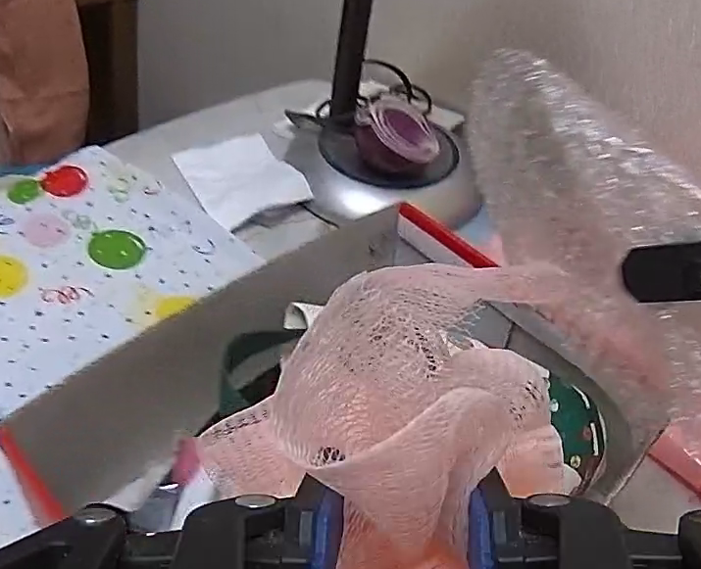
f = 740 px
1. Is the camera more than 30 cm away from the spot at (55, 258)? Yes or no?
Yes
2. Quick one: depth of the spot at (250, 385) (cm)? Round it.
I'd say 33 cm.
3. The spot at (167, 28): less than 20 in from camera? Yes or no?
No
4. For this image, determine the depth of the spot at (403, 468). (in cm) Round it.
Approximately 12 cm.
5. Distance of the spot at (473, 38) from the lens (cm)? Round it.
Depth: 69 cm.
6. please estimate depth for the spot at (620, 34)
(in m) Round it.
I'd estimate 0.58 m.
